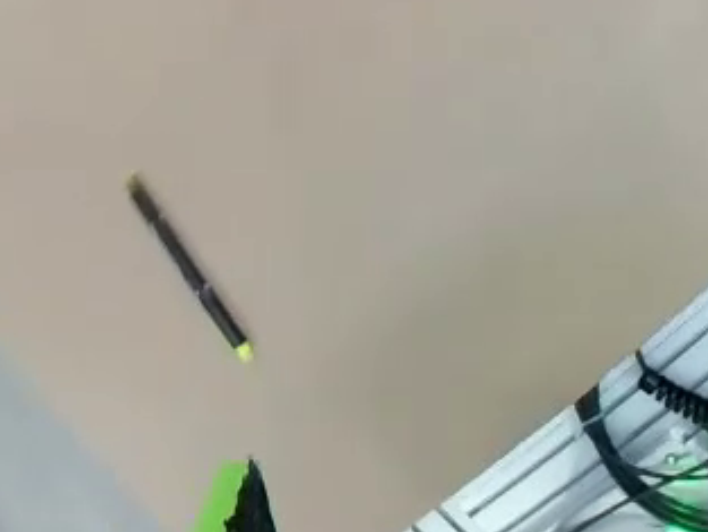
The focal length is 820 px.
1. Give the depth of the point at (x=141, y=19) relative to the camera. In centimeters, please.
48.9 centimeters
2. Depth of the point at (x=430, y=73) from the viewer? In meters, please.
0.451 meters
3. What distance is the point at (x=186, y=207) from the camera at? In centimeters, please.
50.8 centimeters
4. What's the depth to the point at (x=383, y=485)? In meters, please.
0.514 meters
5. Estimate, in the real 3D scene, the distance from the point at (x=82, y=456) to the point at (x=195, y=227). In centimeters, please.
135.6 centimeters
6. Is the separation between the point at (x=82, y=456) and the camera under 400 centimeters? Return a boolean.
True
